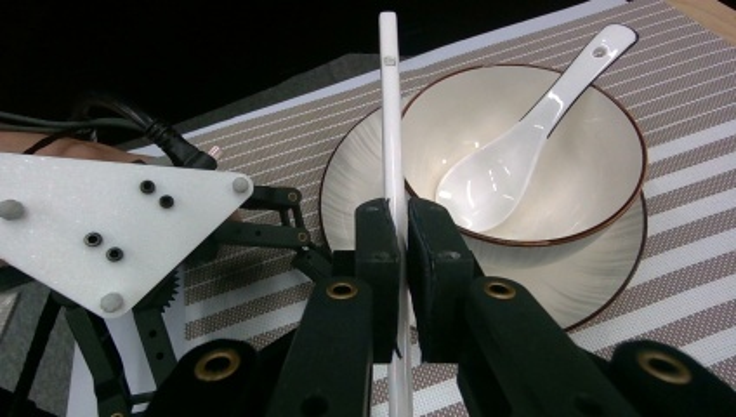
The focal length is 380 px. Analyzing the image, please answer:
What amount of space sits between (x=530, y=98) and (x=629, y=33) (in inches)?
2.07

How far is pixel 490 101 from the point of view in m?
0.218

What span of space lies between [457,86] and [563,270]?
0.117 meters

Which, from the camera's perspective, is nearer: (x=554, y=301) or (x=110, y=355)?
(x=110, y=355)

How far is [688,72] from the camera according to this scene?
0.935ft

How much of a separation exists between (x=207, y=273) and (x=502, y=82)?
0.217 m

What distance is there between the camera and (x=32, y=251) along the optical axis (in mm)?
102

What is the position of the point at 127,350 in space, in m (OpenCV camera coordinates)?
(-0.146, 0.086, 0.228)

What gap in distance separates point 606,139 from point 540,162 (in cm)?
3.8

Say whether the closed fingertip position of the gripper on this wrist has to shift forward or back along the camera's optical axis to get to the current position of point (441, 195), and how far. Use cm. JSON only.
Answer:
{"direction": "forward", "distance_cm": 10.6}

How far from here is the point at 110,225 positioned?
0.366 feet

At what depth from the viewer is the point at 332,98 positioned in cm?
32.5

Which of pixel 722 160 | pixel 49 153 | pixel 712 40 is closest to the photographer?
pixel 49 153

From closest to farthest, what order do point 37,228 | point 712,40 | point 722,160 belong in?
point 37,228
point 722,160
point 712,40

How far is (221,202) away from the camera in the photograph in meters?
0.128

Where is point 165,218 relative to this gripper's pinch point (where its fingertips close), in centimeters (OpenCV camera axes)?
(-7.2, -0.4, 0.7)

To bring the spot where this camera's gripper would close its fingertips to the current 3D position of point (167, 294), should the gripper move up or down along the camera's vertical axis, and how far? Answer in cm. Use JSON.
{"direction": "down", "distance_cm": 3.2}

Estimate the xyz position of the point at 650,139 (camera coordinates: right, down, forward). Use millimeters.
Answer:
(194, -47, 256)

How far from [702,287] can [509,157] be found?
0.123 m

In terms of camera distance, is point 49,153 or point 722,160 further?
point 722,160

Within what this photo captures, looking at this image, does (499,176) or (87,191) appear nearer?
(87,191)

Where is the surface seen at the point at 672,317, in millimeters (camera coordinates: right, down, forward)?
(159, 56, 194)

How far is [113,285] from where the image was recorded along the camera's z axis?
11.0 centimetres

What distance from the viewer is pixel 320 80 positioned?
3.040ft

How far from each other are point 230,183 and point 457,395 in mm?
149

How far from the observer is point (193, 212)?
123 millimetres

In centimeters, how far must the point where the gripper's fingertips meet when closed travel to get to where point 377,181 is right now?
14.4
